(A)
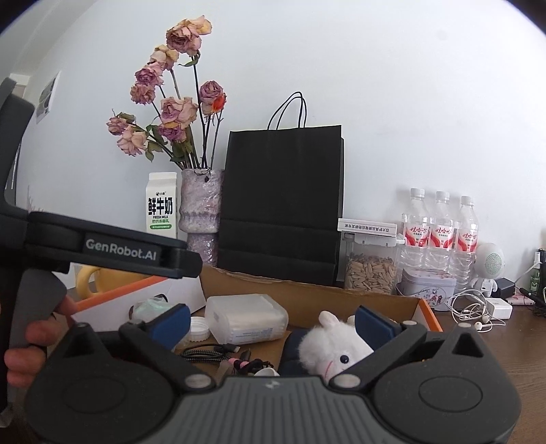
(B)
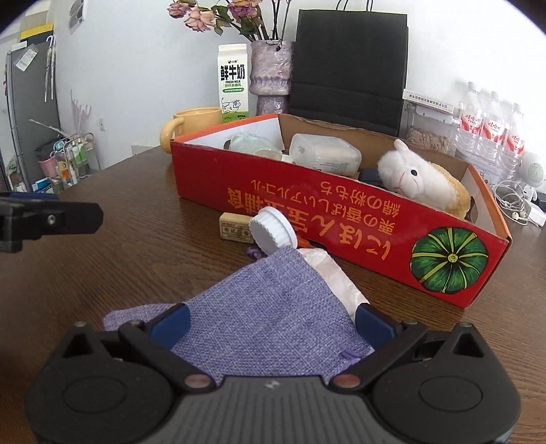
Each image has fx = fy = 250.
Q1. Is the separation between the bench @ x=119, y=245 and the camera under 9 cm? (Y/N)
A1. N

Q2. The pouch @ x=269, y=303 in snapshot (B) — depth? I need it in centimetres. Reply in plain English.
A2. Judging by eye, the pouch @ x=269, y=303 in snapshot (B) is 15 cm from the camera.

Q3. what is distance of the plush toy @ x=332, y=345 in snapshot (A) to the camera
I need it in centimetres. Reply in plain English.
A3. Judging by eye, the plush toy @ x=332, y=345 in snapshot (A) is 17 cm from the camera.

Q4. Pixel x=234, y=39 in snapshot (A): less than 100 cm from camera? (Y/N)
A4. Y

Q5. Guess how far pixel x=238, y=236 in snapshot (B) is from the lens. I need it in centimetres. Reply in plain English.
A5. Pixel x=238, y=236 in snapshot (B) is at a depth of 22 cm.

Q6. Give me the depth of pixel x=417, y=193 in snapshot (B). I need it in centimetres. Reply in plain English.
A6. The depth of pixel x=417, y=193 in snapshot (B) is 20 cm.

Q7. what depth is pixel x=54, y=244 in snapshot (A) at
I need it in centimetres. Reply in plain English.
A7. In camera coordinates, pixel x=54, y=244 in snapshot (A) has a depth of 8 cm.

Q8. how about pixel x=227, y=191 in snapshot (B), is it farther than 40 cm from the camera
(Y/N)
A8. N

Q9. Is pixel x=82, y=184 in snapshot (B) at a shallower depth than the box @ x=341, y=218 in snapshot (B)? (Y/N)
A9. N

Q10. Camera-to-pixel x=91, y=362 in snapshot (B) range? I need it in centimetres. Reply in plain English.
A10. The scene depth at pixel x=91, y=362 in snapshot (B) is 5 cm.

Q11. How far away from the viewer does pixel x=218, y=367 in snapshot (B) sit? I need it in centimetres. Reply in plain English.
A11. Looking through the camera, pixel x=218, y=367 in snapshot (B) is about 12 cm away.

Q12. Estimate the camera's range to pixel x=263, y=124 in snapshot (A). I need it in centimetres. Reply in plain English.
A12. The distance between the lens and pixel x=263, y=124 in snapshot (A) is 59 cm.

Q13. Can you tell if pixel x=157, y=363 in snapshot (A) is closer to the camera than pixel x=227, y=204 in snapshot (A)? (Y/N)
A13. Y

